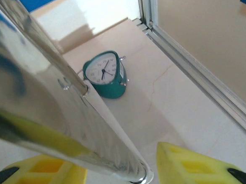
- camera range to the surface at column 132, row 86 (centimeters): 35
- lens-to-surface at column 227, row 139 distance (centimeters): 27
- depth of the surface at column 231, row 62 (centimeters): 31
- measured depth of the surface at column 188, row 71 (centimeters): 36
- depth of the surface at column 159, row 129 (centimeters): 30
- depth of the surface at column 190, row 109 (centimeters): 30
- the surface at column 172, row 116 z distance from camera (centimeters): 30
